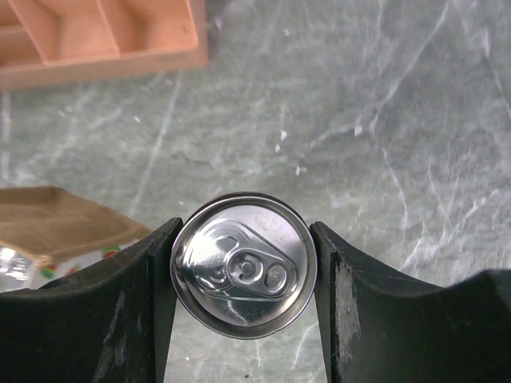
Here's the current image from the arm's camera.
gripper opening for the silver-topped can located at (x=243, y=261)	5.5 cm
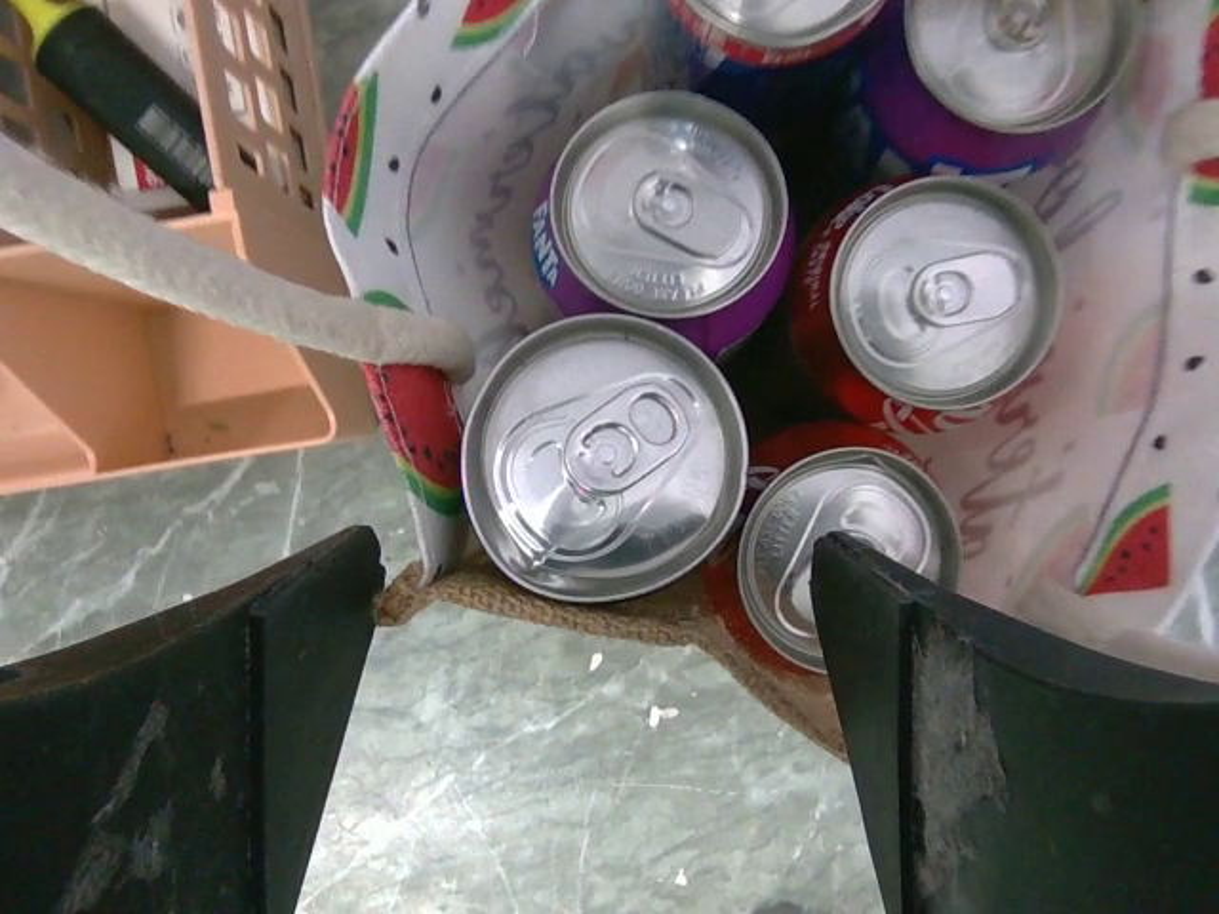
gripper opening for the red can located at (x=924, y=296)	6.1 cm
